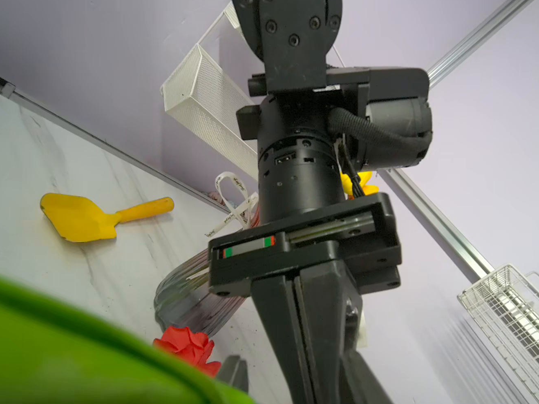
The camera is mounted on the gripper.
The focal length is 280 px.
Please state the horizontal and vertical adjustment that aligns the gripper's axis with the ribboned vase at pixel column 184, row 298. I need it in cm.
13.7 centimetres to the left, 15.5 centimetres down
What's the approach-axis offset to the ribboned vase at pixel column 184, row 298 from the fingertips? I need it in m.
0.197 metres
